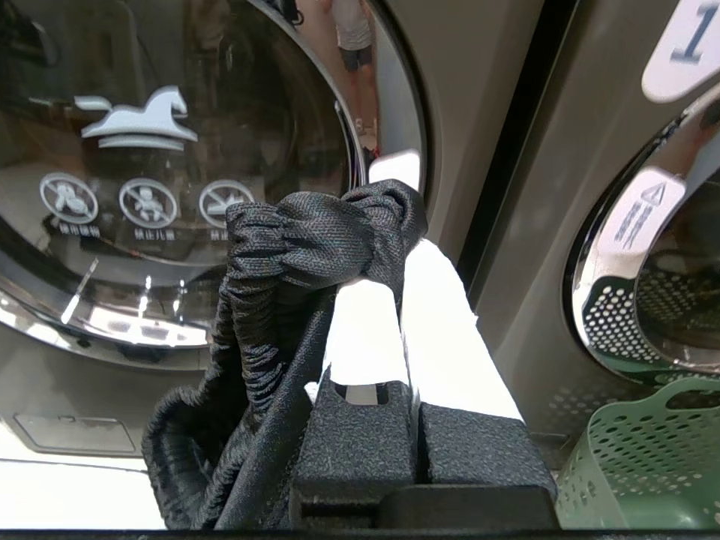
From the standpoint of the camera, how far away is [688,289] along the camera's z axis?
56.5 cm

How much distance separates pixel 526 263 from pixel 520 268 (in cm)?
1.1

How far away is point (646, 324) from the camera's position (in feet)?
1.985

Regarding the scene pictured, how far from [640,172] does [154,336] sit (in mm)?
551

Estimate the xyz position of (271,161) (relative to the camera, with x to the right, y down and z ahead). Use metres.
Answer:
(-0.083, -0.101, 0.456)

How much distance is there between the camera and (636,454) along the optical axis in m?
0.770

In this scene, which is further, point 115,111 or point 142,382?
point 142,382

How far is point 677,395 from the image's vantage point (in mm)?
666

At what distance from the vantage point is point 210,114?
42.0 cm

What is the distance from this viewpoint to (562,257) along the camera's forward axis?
530 millimetres

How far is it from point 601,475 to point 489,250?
307mm

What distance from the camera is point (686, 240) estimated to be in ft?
1.678

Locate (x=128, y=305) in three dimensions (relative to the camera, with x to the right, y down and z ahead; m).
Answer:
(-0.272, 0.041, 0.568)

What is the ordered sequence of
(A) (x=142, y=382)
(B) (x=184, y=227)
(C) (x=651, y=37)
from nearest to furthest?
(C) (x=651, y=37) → (B) (x=184, y=227) → (A) (x=142, y=382)

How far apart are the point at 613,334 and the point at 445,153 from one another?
33.9 cm

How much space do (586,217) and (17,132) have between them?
53.0 centimetres

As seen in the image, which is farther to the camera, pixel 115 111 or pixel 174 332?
pixel 174 332

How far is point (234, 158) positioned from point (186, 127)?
4.9 centimetres

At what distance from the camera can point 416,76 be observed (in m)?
0.403

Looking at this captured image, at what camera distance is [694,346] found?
2.083 feet

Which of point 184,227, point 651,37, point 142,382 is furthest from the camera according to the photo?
point 142,382

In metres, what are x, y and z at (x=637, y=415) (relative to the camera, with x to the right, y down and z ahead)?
(0.387, 0.204, 0.687)

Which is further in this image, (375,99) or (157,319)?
(157,319)
